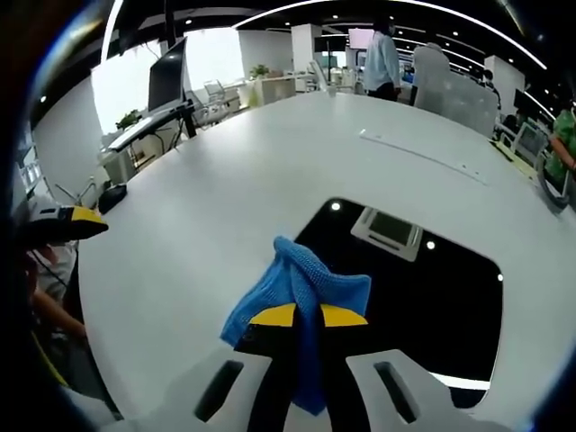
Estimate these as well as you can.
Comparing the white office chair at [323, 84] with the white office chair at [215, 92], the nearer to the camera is the white office chair at [323, 84].
